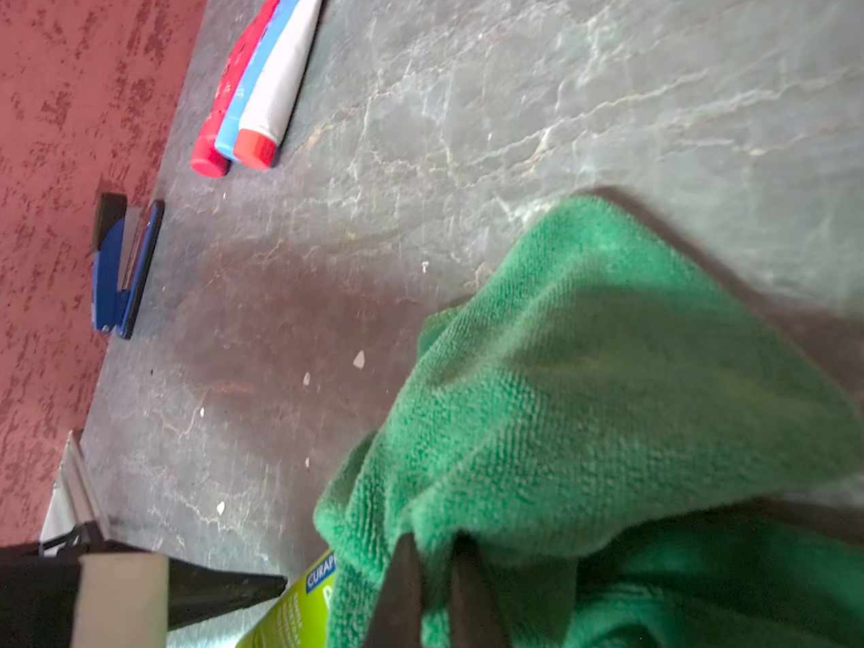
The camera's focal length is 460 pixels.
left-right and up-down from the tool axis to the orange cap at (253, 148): Left: 14 cm, up: 3 cm.
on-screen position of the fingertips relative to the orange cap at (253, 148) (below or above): Below.
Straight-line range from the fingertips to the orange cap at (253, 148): 32 cm.
